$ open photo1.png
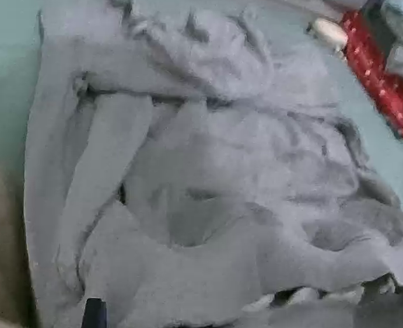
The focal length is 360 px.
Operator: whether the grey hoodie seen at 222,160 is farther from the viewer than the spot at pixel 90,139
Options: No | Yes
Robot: Yes
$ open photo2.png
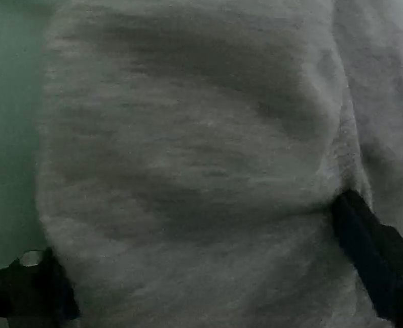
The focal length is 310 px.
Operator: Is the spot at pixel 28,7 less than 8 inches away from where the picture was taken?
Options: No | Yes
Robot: Yes
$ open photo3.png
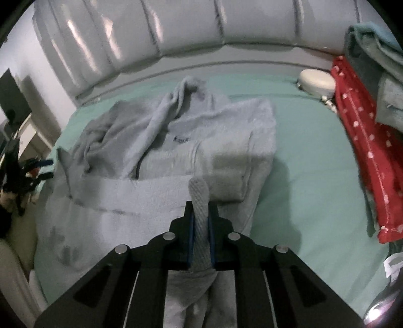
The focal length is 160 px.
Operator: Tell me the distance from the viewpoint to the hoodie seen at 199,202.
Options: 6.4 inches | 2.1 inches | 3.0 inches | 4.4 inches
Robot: 4.4 inches
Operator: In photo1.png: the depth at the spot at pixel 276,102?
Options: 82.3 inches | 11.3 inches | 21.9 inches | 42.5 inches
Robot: 21.9 inches
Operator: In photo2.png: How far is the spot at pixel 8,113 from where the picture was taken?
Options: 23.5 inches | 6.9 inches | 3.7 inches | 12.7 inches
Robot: 3.7 inches
